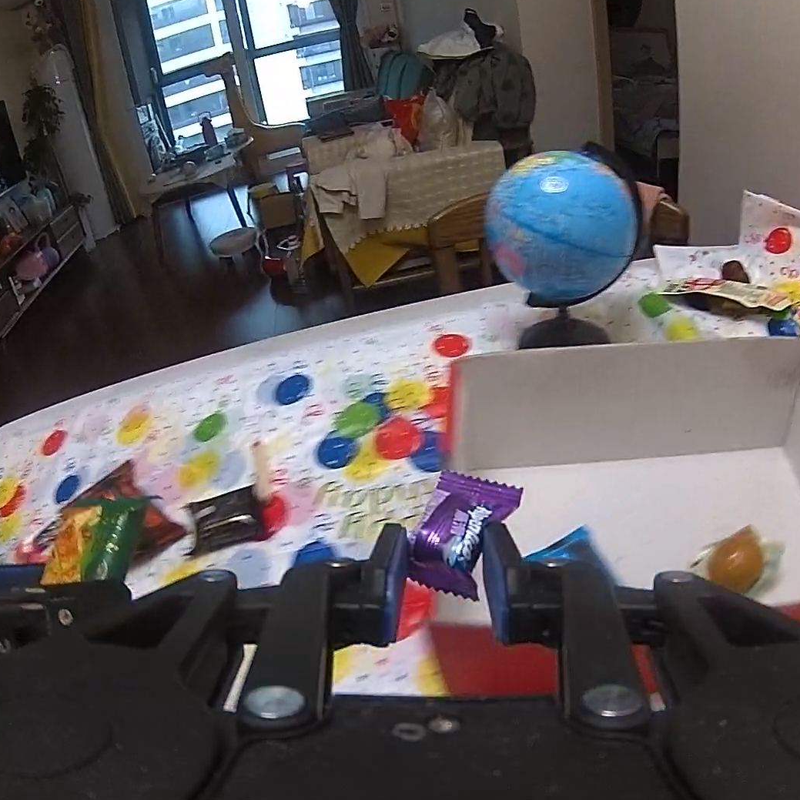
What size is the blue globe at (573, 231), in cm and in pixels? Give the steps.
True size ≈ 13.6 cm
Edge pixels: (497, 183), (626, 266)
Size in pixels = sqrt((626 - 497)^2 + (266 - 183)^2) = 153 px
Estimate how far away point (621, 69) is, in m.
3.720
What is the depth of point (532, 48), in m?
1.821
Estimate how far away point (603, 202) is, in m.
0.450
